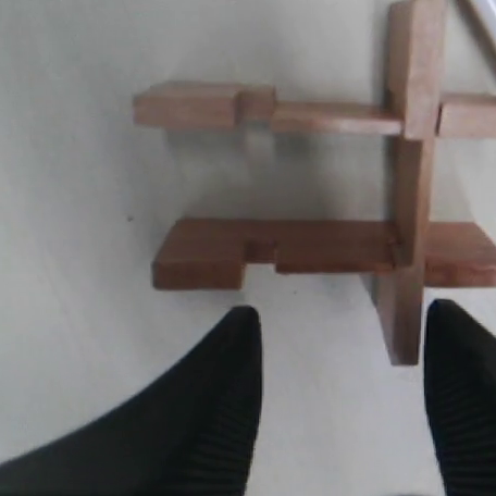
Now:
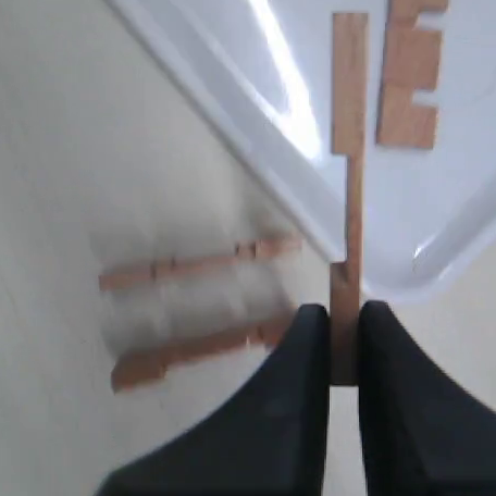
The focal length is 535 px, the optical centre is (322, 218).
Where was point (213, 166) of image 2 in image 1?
out of view
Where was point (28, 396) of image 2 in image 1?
[22, 278]
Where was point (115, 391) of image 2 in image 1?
[158, 289]
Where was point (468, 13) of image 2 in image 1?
out of view
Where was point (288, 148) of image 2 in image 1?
out of view
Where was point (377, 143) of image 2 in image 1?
out of view
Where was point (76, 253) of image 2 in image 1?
[99, 55]
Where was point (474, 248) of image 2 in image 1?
out of view
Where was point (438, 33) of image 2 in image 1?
out of view
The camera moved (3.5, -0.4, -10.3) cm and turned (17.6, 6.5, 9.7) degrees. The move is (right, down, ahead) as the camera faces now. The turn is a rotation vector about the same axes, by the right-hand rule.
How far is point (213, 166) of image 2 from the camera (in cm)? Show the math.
Match in image 1: out of view, so can't triangulate
Depth by eye: about 22.7 cm
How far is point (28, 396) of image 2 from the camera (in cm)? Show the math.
Match in image 1: (22, 278)
Lens distortion: small
Without the rotation = (22, 278) rotated by (-17.6, -6.5, -9.7) degrees = (-70, 536)
Disparity in y = 536 - 396 = 140 px
Pixels from centre = 536 - 218 = 318 px
Depth = (focal length * move down - pixels from centre * move ahead) / disparity = (535 * (-0.4) - 318 * (-10.3)) / 140 = (-214 - (-3275.4)) / 140 = 3061.4 / 140 = 21.9 cm
